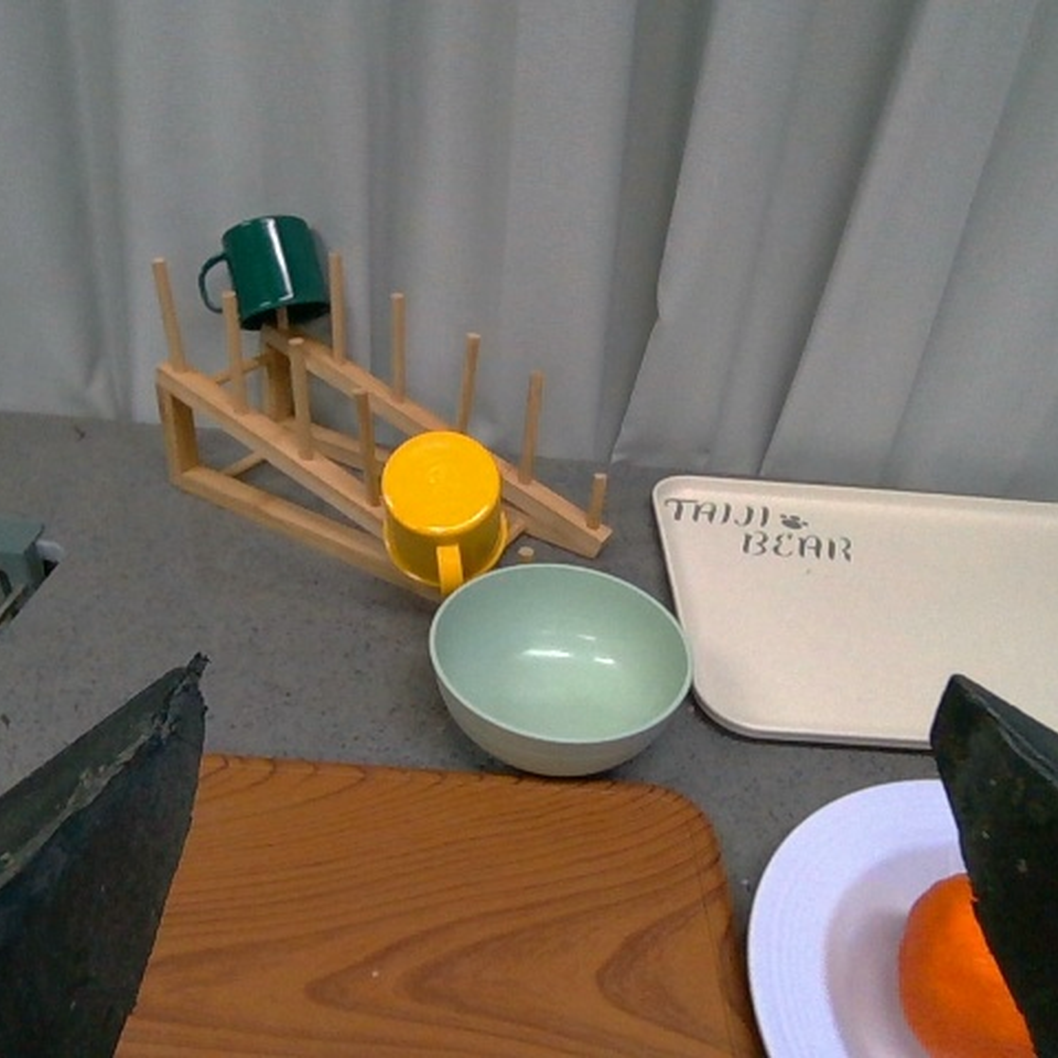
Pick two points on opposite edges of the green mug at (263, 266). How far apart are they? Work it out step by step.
Real size ≈ 8.2 cm
Edge pixels: (263, 217), (263, 327)
Size in the image = 327 - 217 = 110 px
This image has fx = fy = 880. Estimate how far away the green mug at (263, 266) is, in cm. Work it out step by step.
Depth = focal length × real size / size in the image = 880 × 8.2 / 110 = 65.6 cm
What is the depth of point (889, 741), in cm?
48.9
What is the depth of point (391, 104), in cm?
62.5
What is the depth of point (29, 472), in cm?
69.9
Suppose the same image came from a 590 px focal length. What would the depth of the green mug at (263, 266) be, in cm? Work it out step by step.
Depth = focal length × real size / size in the image = 590 × 8.2 / 110 = 44.0 cm
